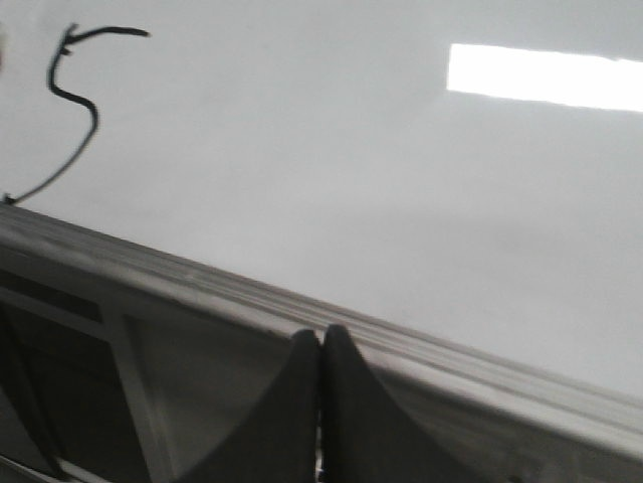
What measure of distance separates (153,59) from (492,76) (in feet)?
0.529

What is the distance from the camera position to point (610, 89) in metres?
0.189

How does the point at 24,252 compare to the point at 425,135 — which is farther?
the point at 24,252

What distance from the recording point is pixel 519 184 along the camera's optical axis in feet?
0.639

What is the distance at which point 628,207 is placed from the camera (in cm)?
18.2

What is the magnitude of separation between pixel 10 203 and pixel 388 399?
24.6 cm

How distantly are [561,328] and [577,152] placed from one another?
0.067 meters

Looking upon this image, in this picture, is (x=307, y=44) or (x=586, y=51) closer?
(x=586, y=51)

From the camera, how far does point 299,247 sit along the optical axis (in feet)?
0.703

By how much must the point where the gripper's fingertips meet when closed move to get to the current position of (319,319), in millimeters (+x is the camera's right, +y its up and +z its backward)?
(-3, -6, -91)

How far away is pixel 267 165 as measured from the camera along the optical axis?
0.728 feet

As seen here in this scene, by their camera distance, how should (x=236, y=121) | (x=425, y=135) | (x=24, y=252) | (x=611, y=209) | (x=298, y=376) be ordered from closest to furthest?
(x=298, y=376)
(x=611, y=209)
(x=425, y=135)
(x=236, y=121)
(x=24, y=252)

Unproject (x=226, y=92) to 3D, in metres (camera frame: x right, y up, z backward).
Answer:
(-0.047, 0.065, -0.232)

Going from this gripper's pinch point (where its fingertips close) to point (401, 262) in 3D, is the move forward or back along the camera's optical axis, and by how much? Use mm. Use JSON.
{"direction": "forward", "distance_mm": 85}

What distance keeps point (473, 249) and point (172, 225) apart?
13.6 cm

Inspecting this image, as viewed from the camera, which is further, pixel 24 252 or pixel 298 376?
pixel 24 252

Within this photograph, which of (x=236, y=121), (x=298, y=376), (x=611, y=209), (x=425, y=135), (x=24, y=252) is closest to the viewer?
(x=298, y=376)

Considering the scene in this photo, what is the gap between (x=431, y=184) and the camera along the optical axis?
0.203 metres

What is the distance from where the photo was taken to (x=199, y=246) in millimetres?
226

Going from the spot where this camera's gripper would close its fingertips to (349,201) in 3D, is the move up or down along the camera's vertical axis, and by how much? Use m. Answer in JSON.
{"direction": "up", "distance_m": 0.044}

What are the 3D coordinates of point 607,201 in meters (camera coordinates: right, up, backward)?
(0.105, 0.011, -0.184)

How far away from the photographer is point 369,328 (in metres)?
0.203

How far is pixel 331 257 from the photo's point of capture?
210 millimetres

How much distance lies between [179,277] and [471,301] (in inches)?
5.25

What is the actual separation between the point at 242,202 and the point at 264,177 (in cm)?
1.5

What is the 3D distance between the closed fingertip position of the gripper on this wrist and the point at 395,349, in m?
0.091

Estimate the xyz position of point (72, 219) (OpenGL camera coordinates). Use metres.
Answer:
(-0.125, 0.005, -0.246)
